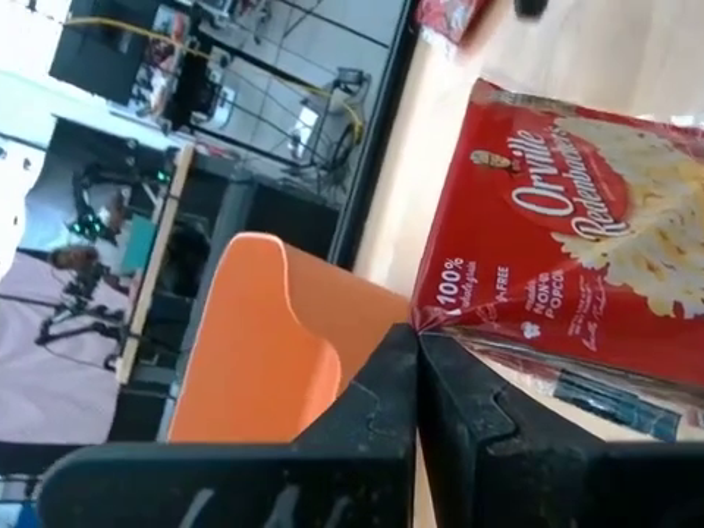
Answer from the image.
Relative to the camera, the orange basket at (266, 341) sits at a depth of 0.42 m.
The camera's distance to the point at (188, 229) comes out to 2.45 m.
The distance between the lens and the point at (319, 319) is 0.26 m.
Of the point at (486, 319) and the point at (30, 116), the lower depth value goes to the point at (486, 319).
